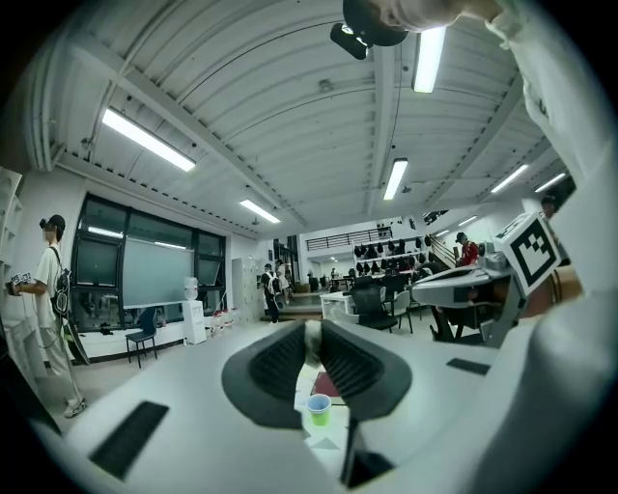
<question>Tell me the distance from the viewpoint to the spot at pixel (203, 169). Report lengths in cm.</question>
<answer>about 179.3 centimeters</answer>
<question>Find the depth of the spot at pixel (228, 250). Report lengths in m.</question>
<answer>about 3.932 meters</answer>
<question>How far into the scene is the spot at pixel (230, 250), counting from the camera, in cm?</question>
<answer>about 390.8 centimeters</answer>
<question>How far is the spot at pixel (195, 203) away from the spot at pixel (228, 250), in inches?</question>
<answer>about 66.3 inches</answer>
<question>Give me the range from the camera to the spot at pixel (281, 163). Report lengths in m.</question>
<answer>about 2.011 meters</answer>
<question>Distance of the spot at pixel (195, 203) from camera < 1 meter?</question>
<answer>no</answer>
